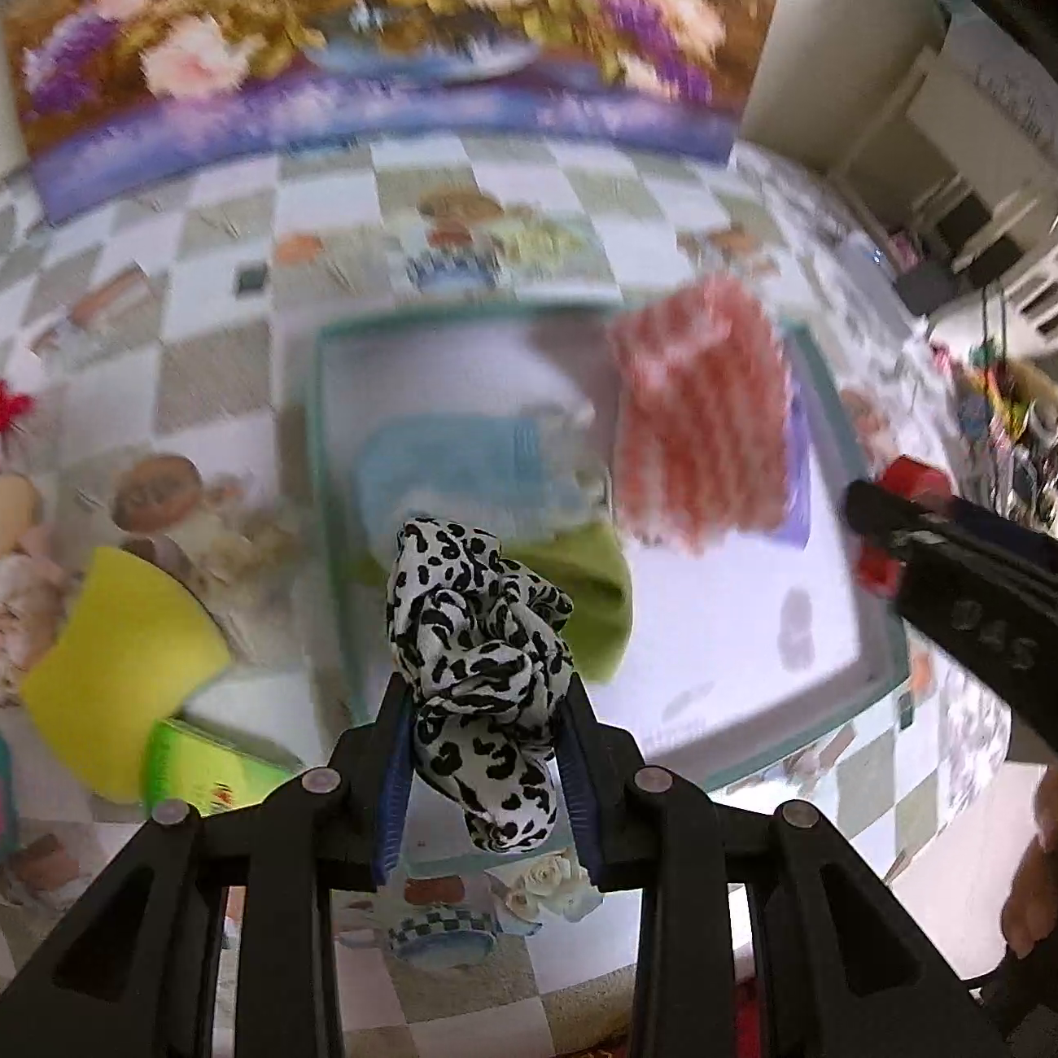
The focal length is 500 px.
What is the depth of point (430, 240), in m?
0.244
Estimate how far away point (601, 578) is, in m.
0.174
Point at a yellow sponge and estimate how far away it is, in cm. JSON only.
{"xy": [137, 648], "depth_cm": 16.0}
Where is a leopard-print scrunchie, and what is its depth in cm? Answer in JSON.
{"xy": [475, 622], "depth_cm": 11.8}
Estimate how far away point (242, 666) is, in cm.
19.1
